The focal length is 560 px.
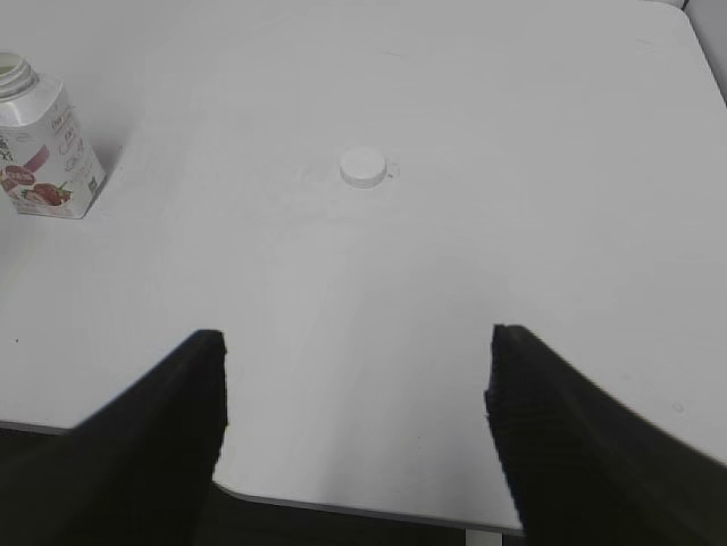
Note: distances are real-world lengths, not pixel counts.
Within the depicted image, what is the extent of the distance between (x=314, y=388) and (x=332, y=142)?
0.238 meters

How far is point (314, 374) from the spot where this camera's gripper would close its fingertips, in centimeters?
26.0

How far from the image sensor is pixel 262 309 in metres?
0.401

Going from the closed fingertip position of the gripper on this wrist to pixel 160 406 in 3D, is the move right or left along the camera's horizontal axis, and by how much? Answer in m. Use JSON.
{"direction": "left", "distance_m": 0.031}

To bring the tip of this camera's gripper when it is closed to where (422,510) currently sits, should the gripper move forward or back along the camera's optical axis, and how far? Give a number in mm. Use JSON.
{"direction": "forward", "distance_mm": 203}

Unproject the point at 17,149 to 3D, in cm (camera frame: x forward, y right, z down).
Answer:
(39.1, -24.3, -7.1)

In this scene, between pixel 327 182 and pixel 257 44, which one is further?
pixel 257 44

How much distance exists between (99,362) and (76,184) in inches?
5.73

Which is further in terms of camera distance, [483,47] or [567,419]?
[483,47]

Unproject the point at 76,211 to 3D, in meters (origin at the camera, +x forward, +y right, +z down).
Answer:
(0.443, -0.228, -0.032)

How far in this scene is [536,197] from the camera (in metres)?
0.474

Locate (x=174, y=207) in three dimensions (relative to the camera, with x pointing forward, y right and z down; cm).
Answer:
(45.9, -15.8, -3.6)

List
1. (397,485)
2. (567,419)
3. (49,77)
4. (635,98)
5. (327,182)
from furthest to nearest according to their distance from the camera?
(635,98)
(327,182)
(49,77)
(397,485)
(567,419)

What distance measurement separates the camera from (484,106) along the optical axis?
1.788 ft

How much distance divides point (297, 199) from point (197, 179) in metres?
0.090

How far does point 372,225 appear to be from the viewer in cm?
45.2

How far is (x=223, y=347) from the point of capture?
0.387 feet

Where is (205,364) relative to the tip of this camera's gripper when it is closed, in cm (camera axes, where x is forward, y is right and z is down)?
(-1.8, -2.9, -0.5)

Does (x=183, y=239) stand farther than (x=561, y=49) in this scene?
No

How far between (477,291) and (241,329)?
0.174 meters

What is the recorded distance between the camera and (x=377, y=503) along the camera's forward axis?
0.326 m

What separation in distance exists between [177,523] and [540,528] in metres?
0.061

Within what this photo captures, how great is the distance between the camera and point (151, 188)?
470 millimetres

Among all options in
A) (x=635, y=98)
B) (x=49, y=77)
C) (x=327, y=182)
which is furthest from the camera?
(x=635, y=98)

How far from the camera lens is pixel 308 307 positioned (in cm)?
40.3

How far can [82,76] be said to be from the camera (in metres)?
0.560

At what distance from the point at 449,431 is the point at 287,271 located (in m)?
0.165
